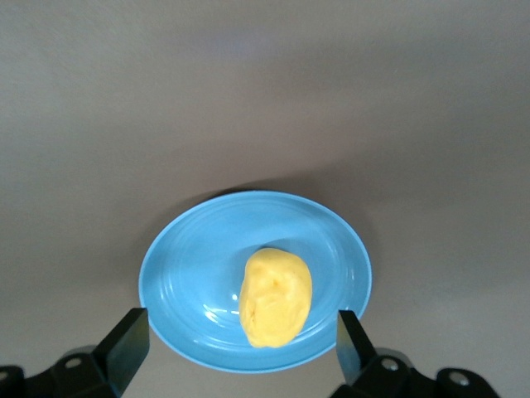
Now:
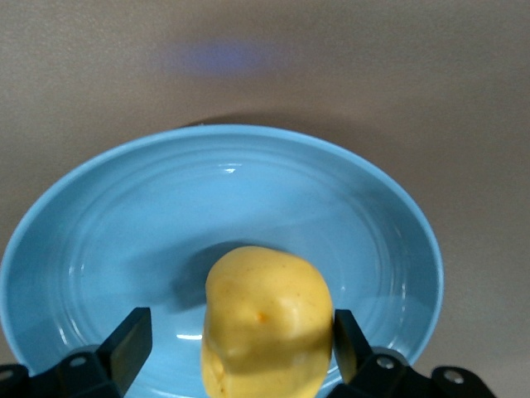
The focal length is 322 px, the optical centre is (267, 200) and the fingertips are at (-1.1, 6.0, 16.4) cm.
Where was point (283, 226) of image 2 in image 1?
[286, 238]
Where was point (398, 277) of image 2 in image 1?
[350, 269]
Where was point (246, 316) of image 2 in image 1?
[267, 282]
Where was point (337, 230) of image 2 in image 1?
[315, 241]
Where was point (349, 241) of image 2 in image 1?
[322, 247]
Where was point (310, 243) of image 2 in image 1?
[301, 247]
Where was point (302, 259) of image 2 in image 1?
[296, 255]
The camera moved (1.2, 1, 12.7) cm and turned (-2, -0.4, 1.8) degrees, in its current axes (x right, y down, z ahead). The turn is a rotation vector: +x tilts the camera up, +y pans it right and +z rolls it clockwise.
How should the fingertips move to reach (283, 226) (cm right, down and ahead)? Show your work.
Match in image 1: (286, 238)
Lens distortion: small
Corrected for the turn = (286, 238) rotated by (2, 0.4, -1.8) degrees = (289, 226)
Parallax in x = 289 − 283 = 6 px, too small to triangulate
Depth ≈ 14.8 cm
Right of the camera = (x − centre x) × depth ÷ focal length = (283 − 267) × 14.8 ÷ 322 = 0.7 cm
Down from the camera = (y − centre y) × depth ÷ focal length = (226 − 200) × 14.8 ÷ 322 = 1.2 cm
Offset = (right, down, depth) − fingertips = (0.7, 1.2, 14.8) − (-1.1, 6.0, 16.4) = (1.8, -4.8, -1.6) cm
Would the fingertips close on that exact spot? no
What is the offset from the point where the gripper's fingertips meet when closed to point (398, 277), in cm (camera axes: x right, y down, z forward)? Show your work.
Match in image 1: (350, 269)
Lens distortion: small
Corrected for the turn = (350, 269) rotated by (2, 0.4, -1.8) degrees = (354, 255)
Parallax in x = 354 − 398 = -44 px
Pixels from centre = 354 − 267 = 87 px
Depth = (focal length × move right − pixels from centre × move ahead) ÷ parallax = (322 × 1.2 − 87 × 12.7) ÷ (-44) = (386.4 − 1104.9) ÷ (-44) = -718.5 ÷ (-44) = 16.3 cm
Right of the camera = (x − centre x) × depth ÷ focal length = (398 − 267) × 16.3 ÷ 322 = 6.6 cm
Down from the camera = (y − centre y) × depth ÷ focal length = (277 − 200) × 16.3 ÷ 322 = 3.9 cm
Offset = (right, down, depth) − fingertips = (6.6, 3.9, 16.3) − (-1.1, 6.0, 16.4) = (7.7, -2.1, -0.1) cm
Would the fingertips close on that exact spot? no
